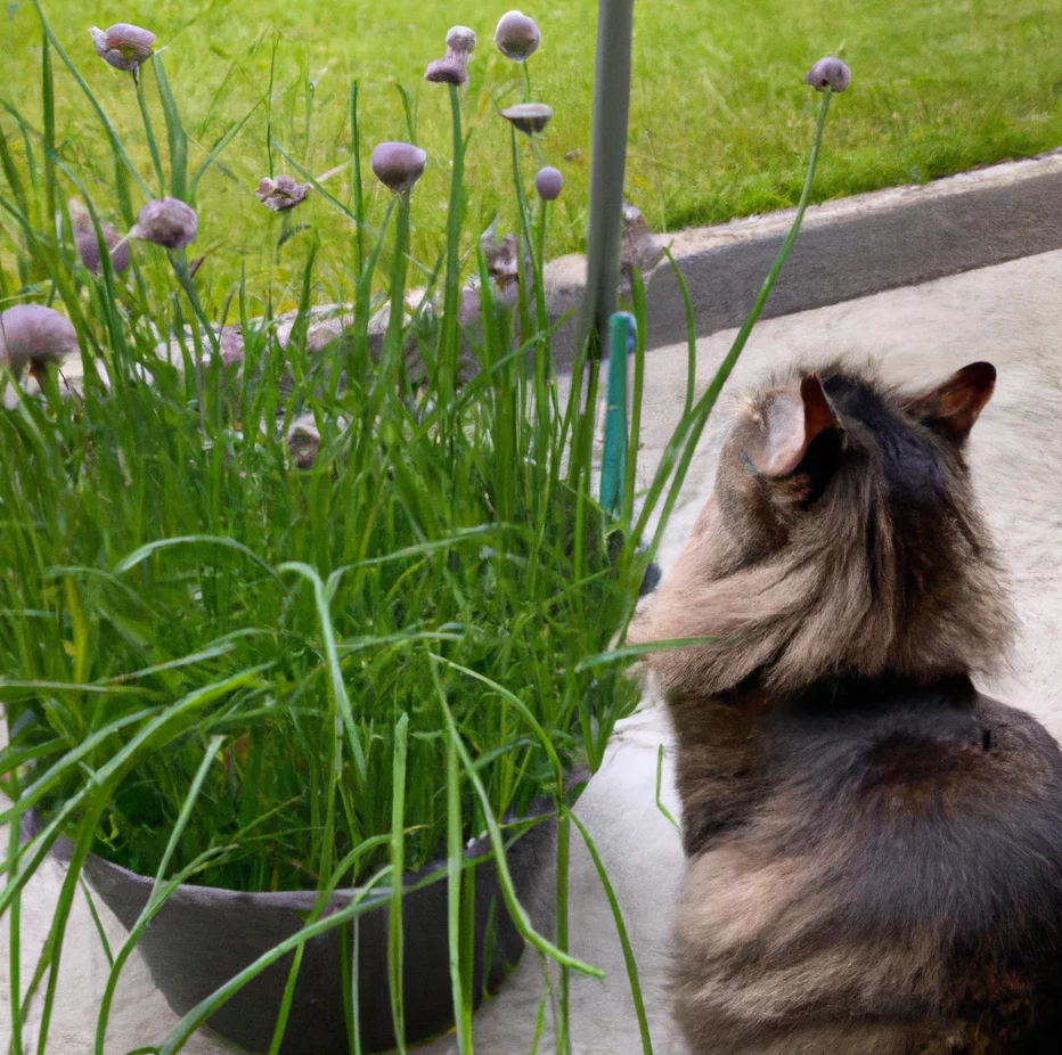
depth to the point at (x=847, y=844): 77 cm
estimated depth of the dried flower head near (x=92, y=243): 80 cm
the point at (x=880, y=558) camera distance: 82 cm
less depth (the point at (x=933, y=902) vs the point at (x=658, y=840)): The point at (x=933, y=902)
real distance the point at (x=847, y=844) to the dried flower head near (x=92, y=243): 42 cm
